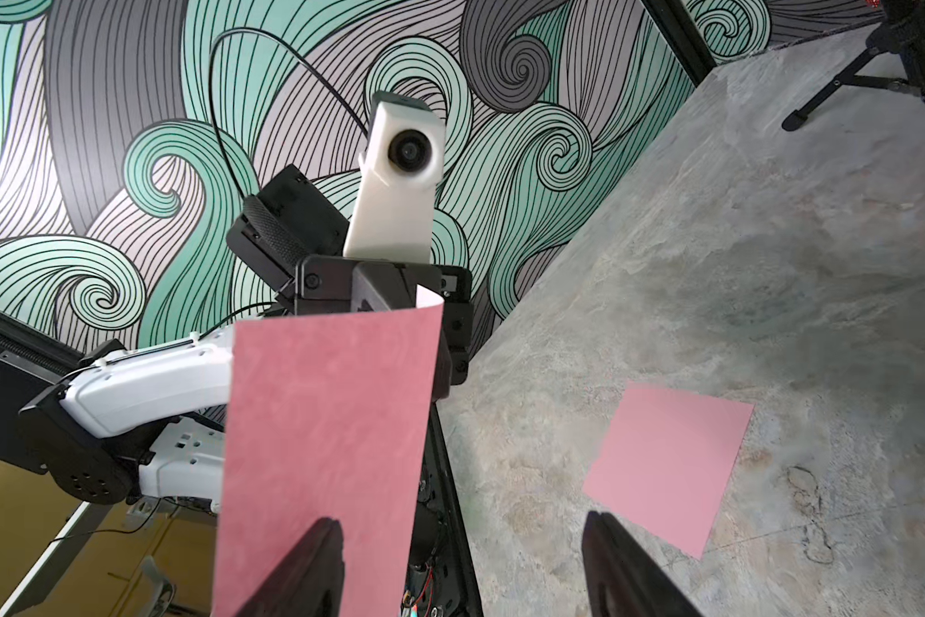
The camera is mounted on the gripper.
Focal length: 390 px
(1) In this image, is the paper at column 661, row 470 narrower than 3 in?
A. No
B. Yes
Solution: A. No
